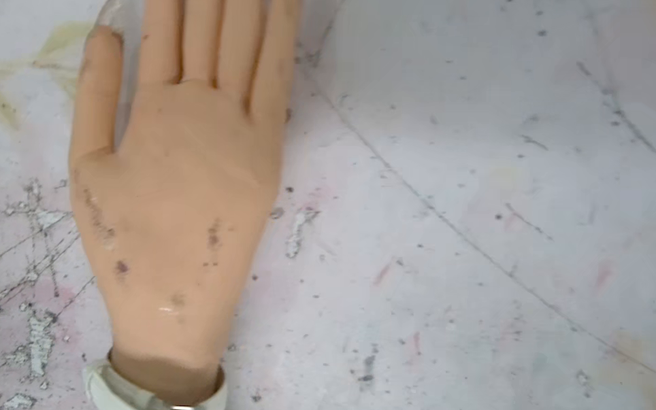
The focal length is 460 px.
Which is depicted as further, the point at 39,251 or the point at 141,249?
the point at 39,251

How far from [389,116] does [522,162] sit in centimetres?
5.3

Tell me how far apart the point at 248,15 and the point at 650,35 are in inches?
5.72

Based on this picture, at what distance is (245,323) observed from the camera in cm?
21.1

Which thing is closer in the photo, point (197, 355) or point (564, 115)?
point (197, 355)

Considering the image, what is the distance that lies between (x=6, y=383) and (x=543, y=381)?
0.254m

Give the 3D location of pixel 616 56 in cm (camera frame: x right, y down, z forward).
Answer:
(10.0, -5.1, 20.4)

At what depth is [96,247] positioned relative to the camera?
16.1 centimetres

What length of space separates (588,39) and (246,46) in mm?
126

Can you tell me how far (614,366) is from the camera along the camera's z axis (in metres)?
0.221

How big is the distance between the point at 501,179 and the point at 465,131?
0.023 metres

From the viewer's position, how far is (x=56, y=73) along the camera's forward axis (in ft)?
0.623

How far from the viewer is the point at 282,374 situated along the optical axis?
21.5 centimetres

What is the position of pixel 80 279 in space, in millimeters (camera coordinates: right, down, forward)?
(-122, 35, 204)

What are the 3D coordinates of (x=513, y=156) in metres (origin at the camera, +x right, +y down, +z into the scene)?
(0.068, -0.018, 0.207)

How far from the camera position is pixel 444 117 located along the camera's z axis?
20.3cm

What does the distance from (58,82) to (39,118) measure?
19 mm

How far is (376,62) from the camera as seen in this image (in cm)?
19.9

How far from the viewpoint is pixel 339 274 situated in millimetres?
210

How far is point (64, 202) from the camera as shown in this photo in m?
0.199
